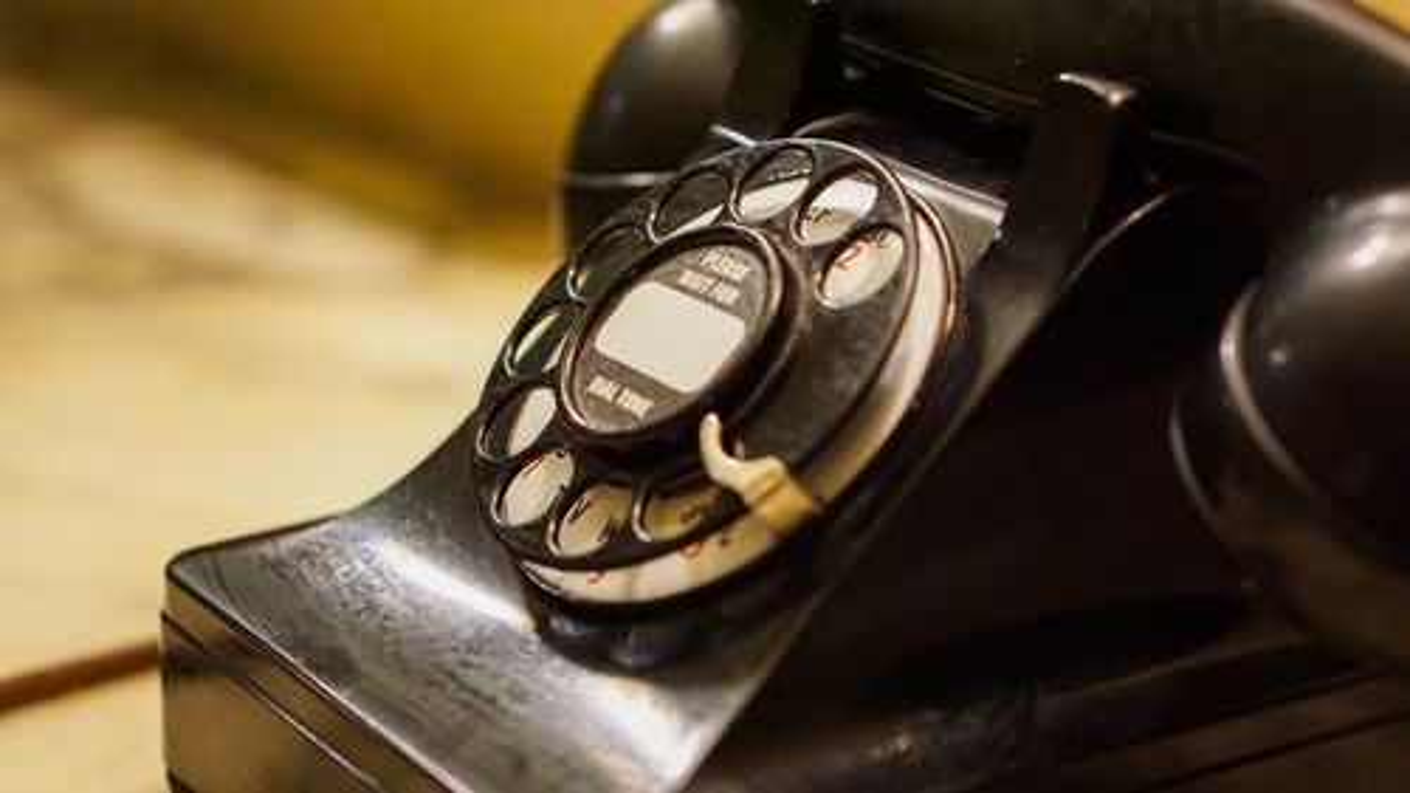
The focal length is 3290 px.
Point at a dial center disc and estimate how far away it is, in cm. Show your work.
Position in the image: (669, 342)
Opposite edges: (576, 424), (768, 258)
Size in pixels = sqrt((768 - 576)^2 + (424 - 258)^2) = 254 px
True size ≈ 3.8 cm
Depth = focal length * true size / size in pixels = 3290 * 3.8 / 254 = 49.2 cm
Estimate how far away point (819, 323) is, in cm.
48.2
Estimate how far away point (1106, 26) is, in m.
0.490
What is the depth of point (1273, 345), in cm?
45.2
